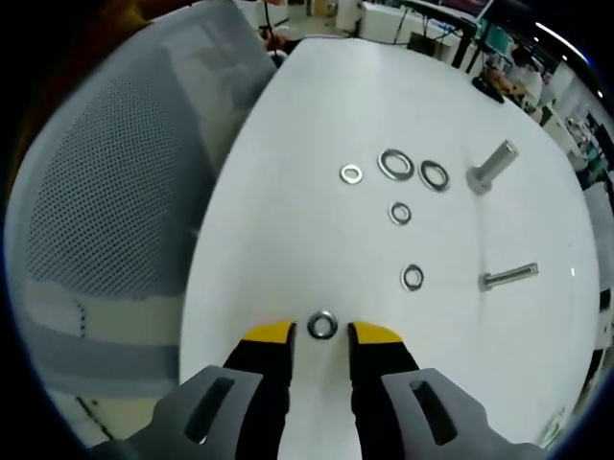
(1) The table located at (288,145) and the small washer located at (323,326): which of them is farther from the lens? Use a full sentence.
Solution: Between the table located at (288,145) and the small washer located at (323,326), the greater distance from the camera belongs to the table.
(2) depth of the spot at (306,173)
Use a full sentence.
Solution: Seen from the camera, the spot at (306,173) lies at a depth of 0.162 meters.
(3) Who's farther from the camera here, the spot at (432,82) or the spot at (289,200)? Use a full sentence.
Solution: Of the spot at (432,82) and the spot at (289,200), the one sitting further away is the spot at (432,82).
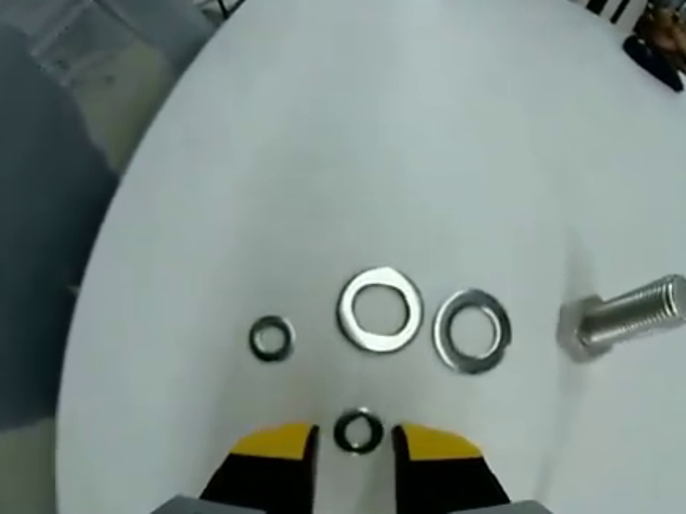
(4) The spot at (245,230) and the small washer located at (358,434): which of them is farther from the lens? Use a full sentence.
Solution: Between the spot at (245,230) and the small washer located at (358,434), the greater distance from the camera belongs to the spot at (245,230).
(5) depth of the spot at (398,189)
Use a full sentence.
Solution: Seen from the camera, the spot at (398,189) lies at a depth of 0.153 meters.
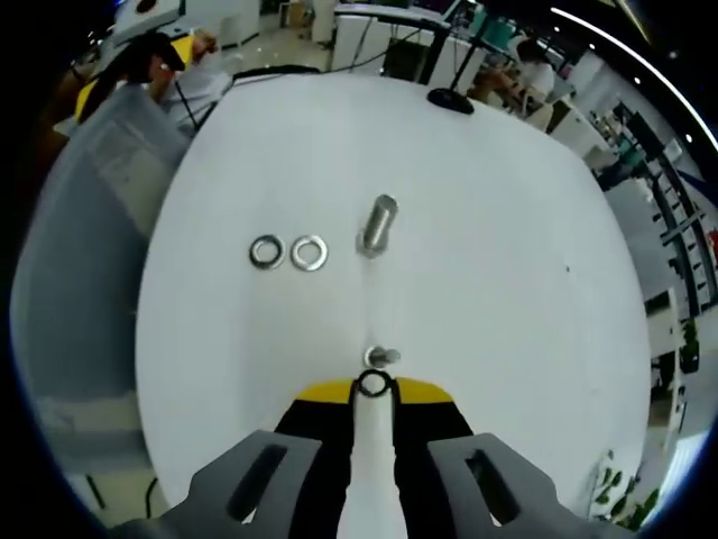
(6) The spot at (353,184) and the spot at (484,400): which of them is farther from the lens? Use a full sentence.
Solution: Between the spot at (353,184) and the spot at (484,400), the greater distance from the camera belongs to the spot at (353,184).
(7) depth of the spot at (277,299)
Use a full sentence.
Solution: Seen from the camera, the spot at (277,299) lies at a depth of 0.196 meters.
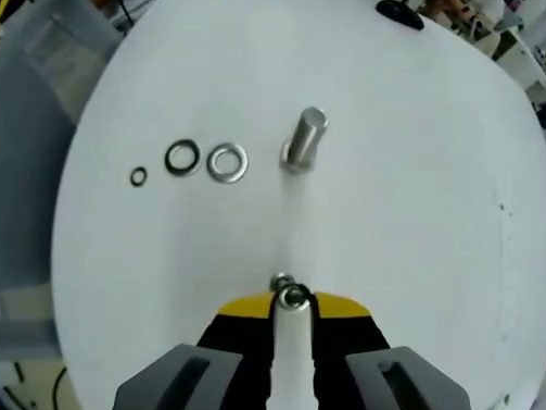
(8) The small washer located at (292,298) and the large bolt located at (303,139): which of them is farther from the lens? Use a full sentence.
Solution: Between the small washer located at (292,298) and the large bolt located at (303,139), the greater distance from the camera belongs to the large bolt.
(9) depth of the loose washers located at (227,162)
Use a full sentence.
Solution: Seen from the camera, the loose washers located at (227,162) lies at a depth of 0.192 meters.
